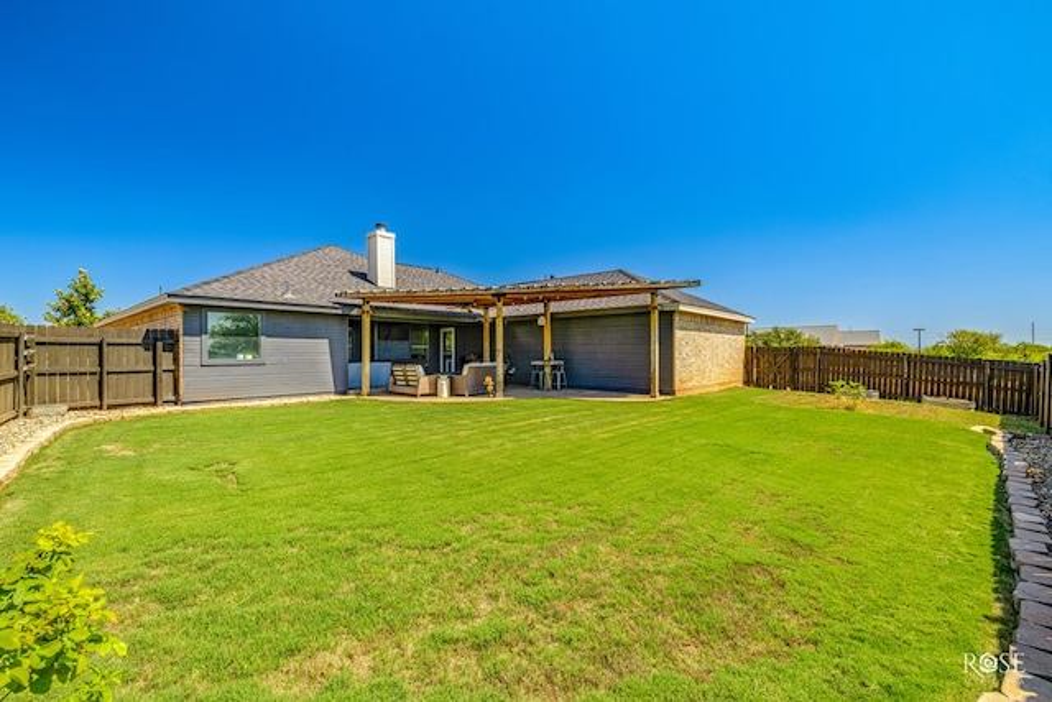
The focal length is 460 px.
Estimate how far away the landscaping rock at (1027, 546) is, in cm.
351.1
